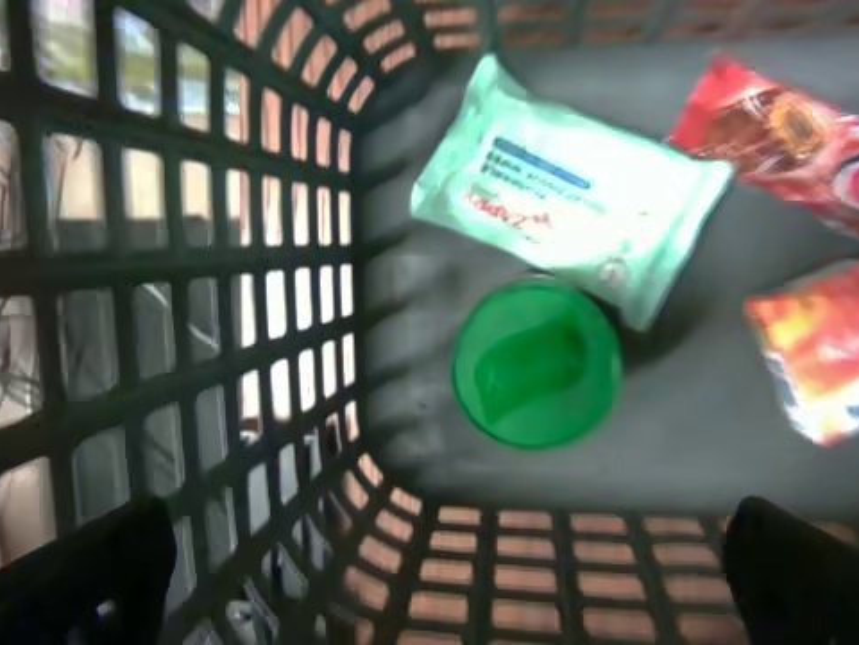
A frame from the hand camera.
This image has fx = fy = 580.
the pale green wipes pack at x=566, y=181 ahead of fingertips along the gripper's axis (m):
0.197
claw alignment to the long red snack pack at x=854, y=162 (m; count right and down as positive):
[0.186, -0.023]
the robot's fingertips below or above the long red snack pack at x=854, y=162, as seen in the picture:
below
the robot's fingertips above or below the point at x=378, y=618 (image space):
above
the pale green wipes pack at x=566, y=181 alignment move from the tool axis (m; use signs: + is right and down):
[0.056, -0.013]
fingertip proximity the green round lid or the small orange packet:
green round lid
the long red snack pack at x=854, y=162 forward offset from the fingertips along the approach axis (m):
0.196
